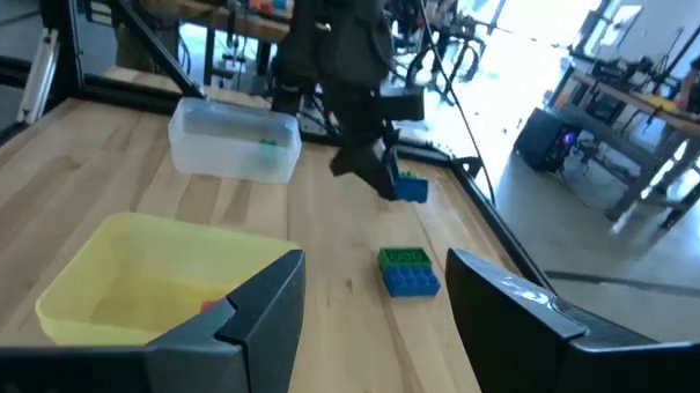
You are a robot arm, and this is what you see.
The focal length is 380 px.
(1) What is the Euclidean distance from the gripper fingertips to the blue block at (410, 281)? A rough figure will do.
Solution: 35cm.
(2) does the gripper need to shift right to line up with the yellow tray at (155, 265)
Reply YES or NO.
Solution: NO
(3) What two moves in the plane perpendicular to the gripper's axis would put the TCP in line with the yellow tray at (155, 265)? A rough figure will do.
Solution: You'd move 21cm to the left and 13cm down.
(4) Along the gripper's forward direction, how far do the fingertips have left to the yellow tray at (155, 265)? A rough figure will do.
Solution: Looks like 24cm.
